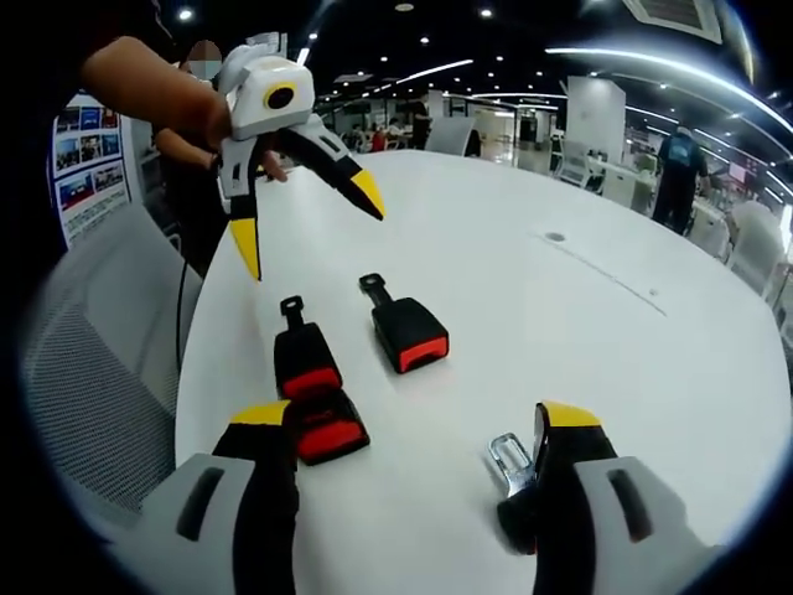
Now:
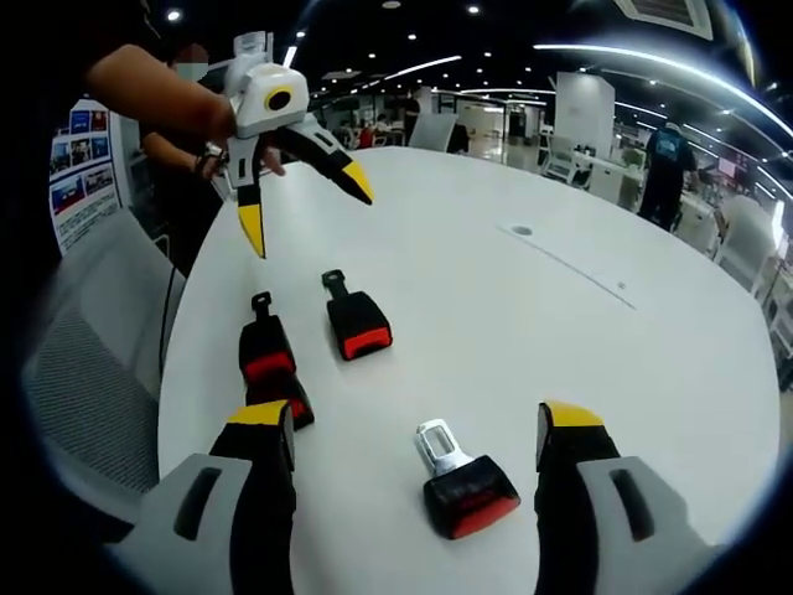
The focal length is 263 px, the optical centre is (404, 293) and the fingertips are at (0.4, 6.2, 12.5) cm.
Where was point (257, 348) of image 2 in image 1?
[295, 362]
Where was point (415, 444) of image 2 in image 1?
[483, 460]
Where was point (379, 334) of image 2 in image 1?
[437, 344]
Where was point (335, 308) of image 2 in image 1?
[382, 315]
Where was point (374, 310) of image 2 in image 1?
[429, 318]
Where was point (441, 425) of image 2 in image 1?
[512, 440]
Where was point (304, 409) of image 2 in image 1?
[360, 430]
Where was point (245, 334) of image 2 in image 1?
[279, 344]
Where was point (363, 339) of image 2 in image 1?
[420, 350]
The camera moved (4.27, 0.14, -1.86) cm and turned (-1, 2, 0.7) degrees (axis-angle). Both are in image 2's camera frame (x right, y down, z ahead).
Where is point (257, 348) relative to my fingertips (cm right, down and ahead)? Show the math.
Same point in image 1: (295, 362)
Lens distortion: too large to triangulate
Depth by eye ≈ 20.5 cm
Right of the camera ≈ -13.2 cm
Down from the camera ≈ 5.0 cm
Offset = (right, down, depth) - fingertips = (-13.2, 5.0, 20.5) - (0.4, 6.2, 12.5) = (-13.6, -1.2, 8.0) cm
Would closing now pinch that exact spot? no
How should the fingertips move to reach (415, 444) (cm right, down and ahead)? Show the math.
Same point in image 1: (483, 460)
Lens distortion: too large to triangulate
Depth by eye ≈ 16.9 cm
Right of the camera ≈ 0.8 cm
Down from the camera ≈ 11.0 cm
Offset = (right, down, depth) - fingertips = (0.8, 11.0, 16.9) - (0.4, 6.2, 12.5) = (0.4, 4.8, 4.4) cm
Would closing now pinch that exact spot? no
